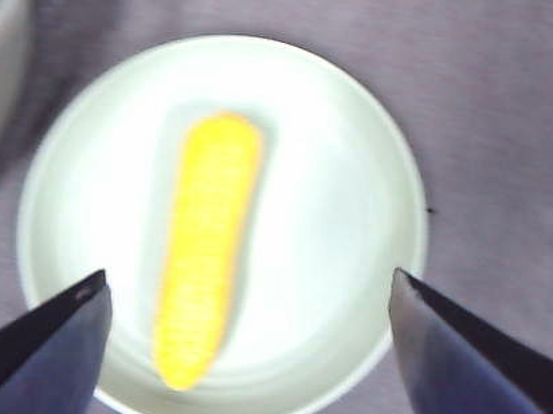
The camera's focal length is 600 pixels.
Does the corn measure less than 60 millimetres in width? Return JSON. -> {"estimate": true}
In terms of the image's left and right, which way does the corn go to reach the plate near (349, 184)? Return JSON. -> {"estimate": "right"}
